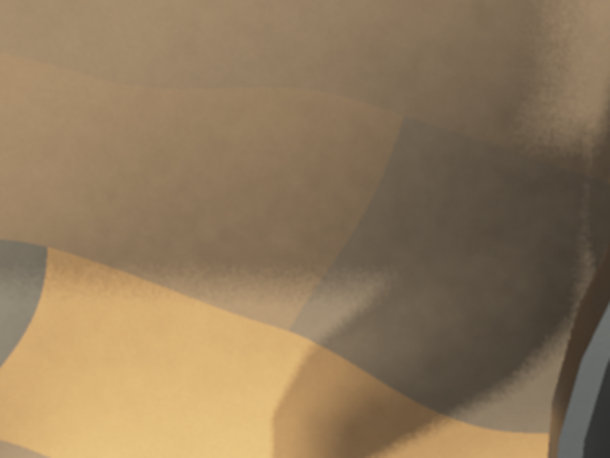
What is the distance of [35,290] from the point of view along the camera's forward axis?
0.478ft

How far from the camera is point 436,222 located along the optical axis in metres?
0.14

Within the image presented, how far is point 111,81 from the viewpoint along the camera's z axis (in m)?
0.14

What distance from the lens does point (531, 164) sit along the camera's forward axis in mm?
140

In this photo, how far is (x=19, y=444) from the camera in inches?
6.12

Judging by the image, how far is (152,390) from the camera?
0.15 m

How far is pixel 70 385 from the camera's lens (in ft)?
0.50

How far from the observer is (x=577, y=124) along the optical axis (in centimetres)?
13.8

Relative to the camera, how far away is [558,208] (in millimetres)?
143
